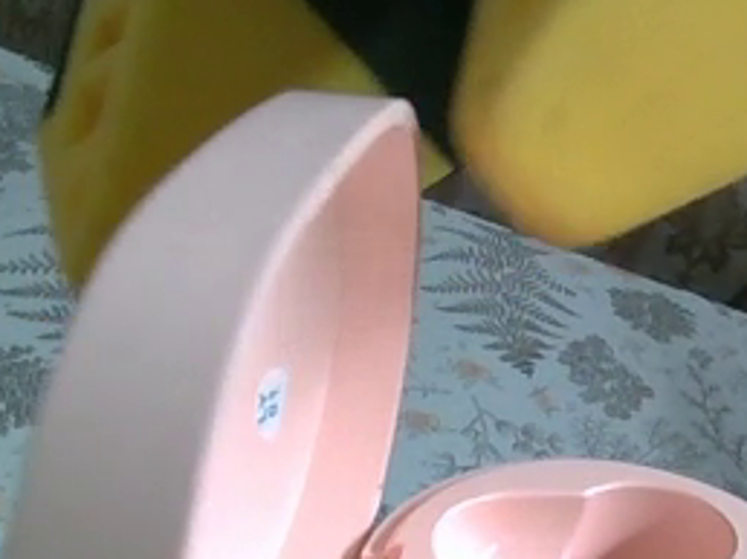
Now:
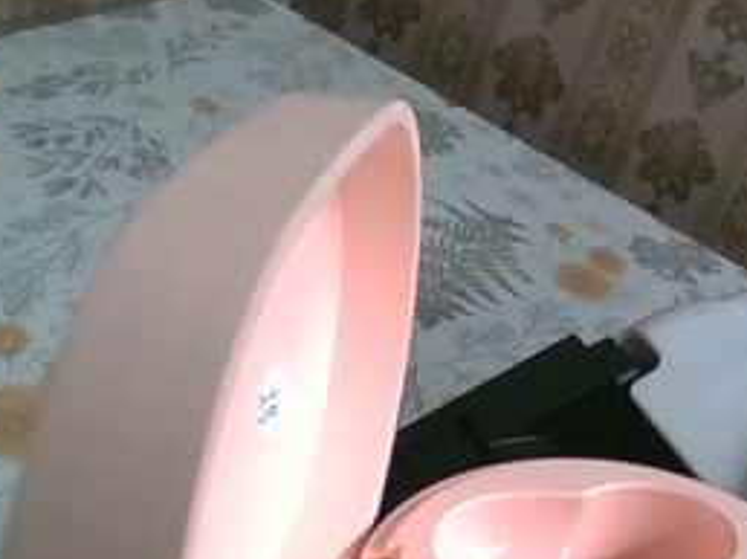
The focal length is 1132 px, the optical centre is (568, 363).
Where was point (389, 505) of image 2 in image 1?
moved
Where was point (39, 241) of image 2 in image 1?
out of view
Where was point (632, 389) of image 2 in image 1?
moved
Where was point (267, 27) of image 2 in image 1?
out of view
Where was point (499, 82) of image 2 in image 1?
hidden
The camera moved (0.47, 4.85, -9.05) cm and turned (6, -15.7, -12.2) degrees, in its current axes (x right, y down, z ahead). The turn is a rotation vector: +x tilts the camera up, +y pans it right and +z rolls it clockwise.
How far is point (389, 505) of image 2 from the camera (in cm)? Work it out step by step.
Same point in image 1: it moved, so can't triangulate
Depth ≈ 17.9 cm
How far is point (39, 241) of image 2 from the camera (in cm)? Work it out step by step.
Same point in image 1: out of view, so can't triangulate
Depth ≈ 58.8 cm
